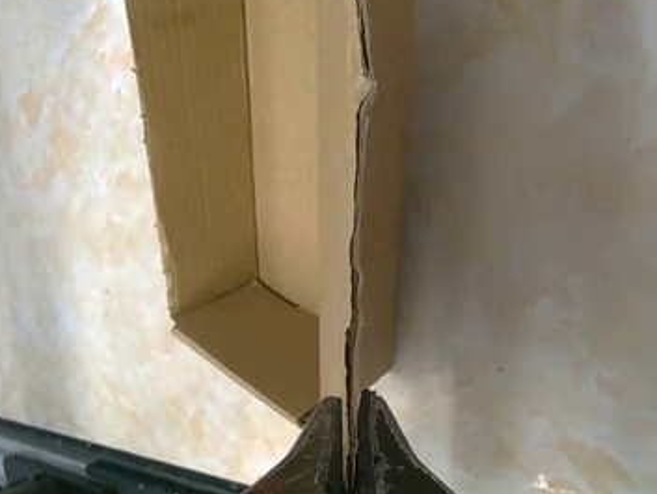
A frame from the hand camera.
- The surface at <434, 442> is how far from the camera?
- About 29.7 centimeters
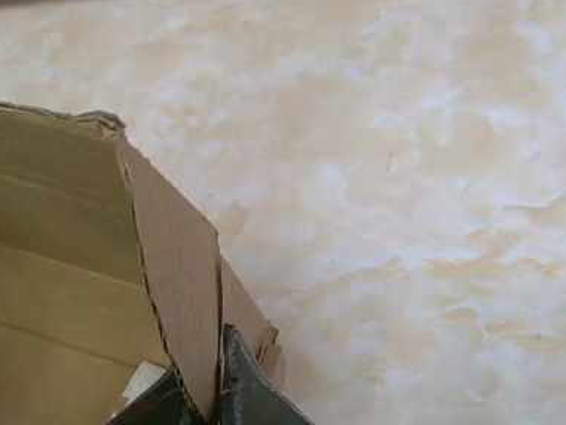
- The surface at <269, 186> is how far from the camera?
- About 28.9 centimeters
